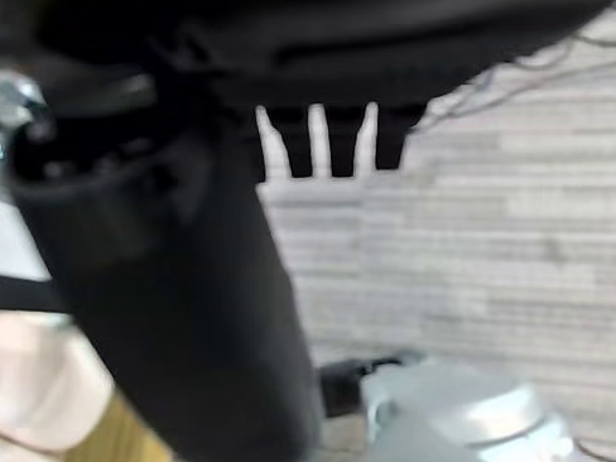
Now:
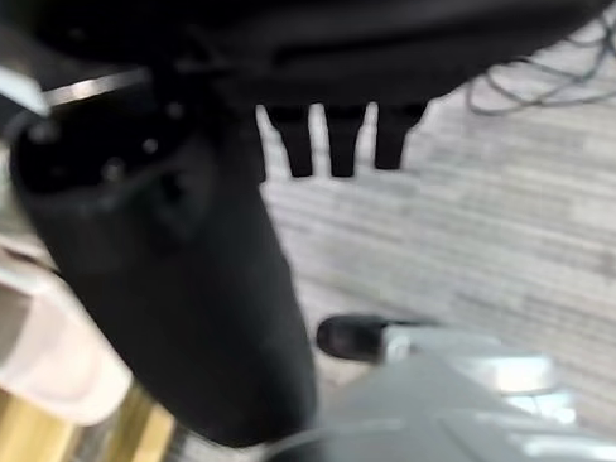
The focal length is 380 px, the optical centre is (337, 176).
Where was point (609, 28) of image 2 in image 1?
hidden
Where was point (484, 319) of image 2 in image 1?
[456, 336]
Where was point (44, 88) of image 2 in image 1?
on the gripper
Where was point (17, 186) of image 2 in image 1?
on the gripper
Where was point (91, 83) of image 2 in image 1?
moved
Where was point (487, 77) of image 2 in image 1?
hidden
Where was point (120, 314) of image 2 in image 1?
on the gripper
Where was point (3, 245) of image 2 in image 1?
out of view
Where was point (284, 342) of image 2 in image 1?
on the gripper
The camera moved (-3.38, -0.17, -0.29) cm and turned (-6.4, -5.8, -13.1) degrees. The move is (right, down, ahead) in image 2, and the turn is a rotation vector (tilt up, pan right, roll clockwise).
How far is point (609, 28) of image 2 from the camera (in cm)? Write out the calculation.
Same point in image 1: hidden, so can't triangulate
Depth ~ 54.8 cm
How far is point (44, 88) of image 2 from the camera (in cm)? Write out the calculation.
Same point in image 1: it moves with the camera, so can't triangulate
Depth ~ 5.6 cm
